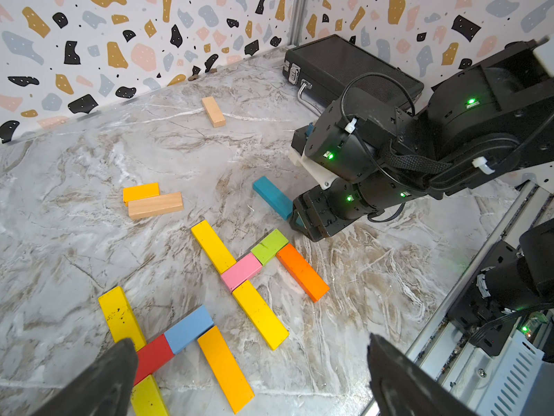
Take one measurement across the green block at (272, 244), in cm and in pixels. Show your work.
Physical size ~ 5.7 cm
Edge pixels: (257, 258), (283, 235)
Size in the image = sqrt((283 - 257)**2 + (258 - 235)**2) = 35 px
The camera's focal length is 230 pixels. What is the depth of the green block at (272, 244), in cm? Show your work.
Distance = focal length * physical size / size in the image = 230 * 5.7 / 35 = 37.5 cm
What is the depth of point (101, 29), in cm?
47.5
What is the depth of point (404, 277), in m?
0.38
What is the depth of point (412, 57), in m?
0.58
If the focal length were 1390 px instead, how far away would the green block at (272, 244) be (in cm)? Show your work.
Distance = focal length * physical size / size in the image = 1390 * 5.7 / 35 = 226.4 cm
